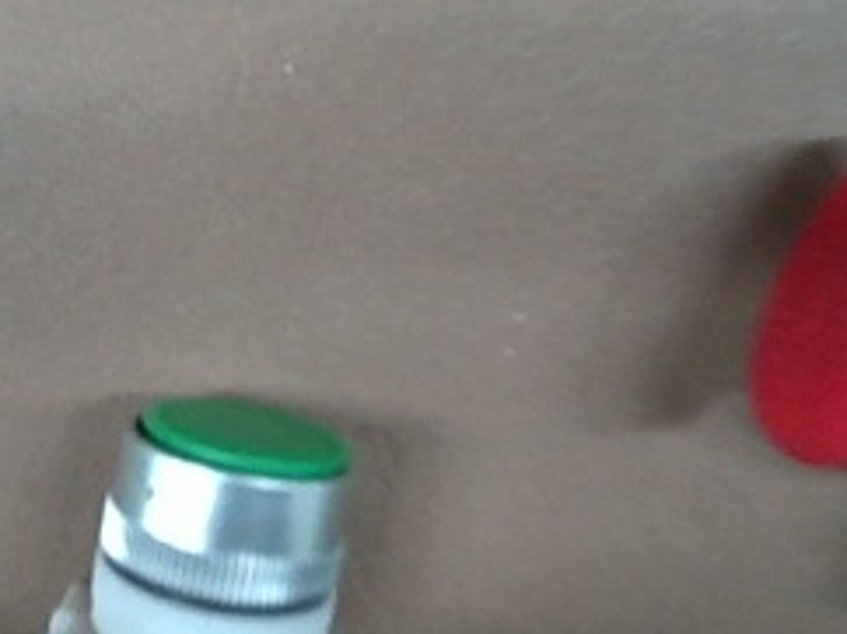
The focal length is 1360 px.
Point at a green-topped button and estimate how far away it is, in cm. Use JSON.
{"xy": [229, 432], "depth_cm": 15.3}
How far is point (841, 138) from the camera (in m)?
0.15
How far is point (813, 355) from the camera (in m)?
0.14
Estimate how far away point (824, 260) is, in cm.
14.4
